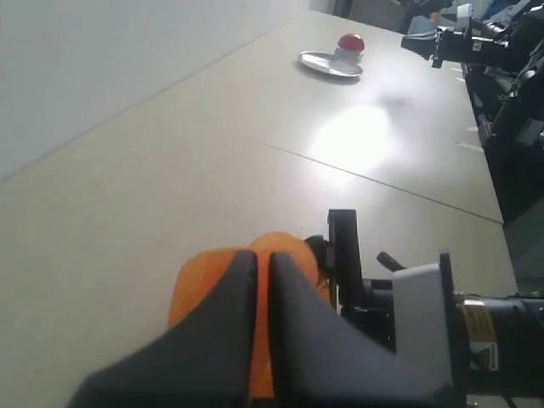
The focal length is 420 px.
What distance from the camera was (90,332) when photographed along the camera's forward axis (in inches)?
15.67

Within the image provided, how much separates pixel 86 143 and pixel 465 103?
0.88 metres

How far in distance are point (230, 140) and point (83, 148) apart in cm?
23.2

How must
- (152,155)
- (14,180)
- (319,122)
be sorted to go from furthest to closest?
(319,122), (152,155), (14,180)

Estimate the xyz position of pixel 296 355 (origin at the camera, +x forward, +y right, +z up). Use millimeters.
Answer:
(67, 4, -27)

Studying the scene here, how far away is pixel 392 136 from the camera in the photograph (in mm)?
840

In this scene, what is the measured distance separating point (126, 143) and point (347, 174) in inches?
14.24

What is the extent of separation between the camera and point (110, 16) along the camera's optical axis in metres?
0.60

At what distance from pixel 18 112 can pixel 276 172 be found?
359 millimetres

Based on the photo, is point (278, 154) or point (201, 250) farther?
point (278, 154)

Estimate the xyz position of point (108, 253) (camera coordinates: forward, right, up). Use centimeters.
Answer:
(48.0, -18.4, -7.8)

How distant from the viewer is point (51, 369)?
364 millimetres

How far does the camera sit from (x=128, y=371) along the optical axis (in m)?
0.06

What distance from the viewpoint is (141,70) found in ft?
2.35

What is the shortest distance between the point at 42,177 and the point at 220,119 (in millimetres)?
322

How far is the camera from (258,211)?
0.58m

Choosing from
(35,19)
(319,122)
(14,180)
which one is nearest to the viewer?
(35,19)

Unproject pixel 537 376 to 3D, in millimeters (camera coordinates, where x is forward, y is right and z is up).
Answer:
(224, 142, -102)

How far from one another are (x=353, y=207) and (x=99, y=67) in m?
0.43

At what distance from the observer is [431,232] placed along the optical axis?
605 mm

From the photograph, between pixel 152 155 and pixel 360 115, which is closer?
pixel 152 155

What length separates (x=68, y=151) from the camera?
24.59 inches

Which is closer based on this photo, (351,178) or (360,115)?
(351,178)
